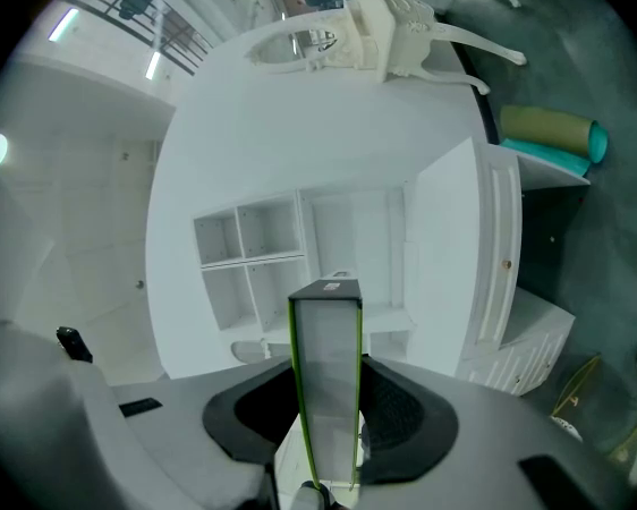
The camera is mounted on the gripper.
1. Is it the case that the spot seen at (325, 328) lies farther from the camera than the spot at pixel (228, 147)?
No.
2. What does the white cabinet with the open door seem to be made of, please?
Painted wood, it seems.
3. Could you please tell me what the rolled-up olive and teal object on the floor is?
It looks like a rolled-up mat, possibly an exercise mat.
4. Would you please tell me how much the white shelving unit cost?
I'm sorry, but the photo can't tell me what the shelving unit cost.
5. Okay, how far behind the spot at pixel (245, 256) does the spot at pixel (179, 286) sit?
Approx. 42.7 cm.
